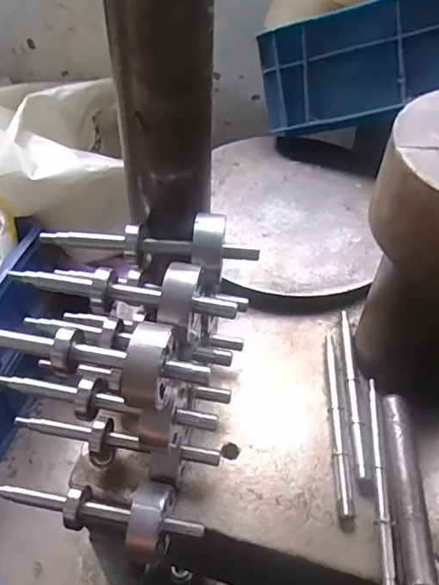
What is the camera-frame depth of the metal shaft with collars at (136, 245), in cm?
39.5
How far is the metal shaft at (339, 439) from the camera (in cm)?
44.4
